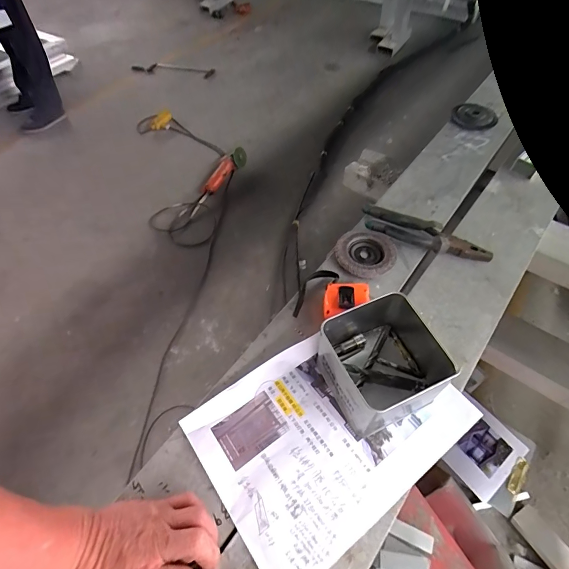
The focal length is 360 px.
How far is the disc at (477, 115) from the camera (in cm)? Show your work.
Opposite edges: (450, 114), (498, 119)
Actual span across the view ≈ 10.7 cm
Apparent span = sqrt((498 - 450)^2 + (119 - 114)^2) = 48 px
Depth = focal length * actual span / apparent span = 360 * 10.7 / 48 = 80.2 cm
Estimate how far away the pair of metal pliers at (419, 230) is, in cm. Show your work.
Opposite edges: (363, 213), (492, 254)
Actual span across the view ≈ 22.1 cm
Apparent span = sqrt((492 - 363)^2 + (254 - 213)^2) = 135 px
Depth = focal length * actual span / apparent span = 360 * 22.1 / 135 = 58.9 cm
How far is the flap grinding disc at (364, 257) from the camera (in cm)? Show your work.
Opposite edges: (333, 254), (396, 254)
Actual span across the view ≈ 10.0 cm
Apparent span = 396 - 333 = 63 px
Depth = focal length * actual span / apparent span = 360 * 10.0 / 63 = 57.1 cm
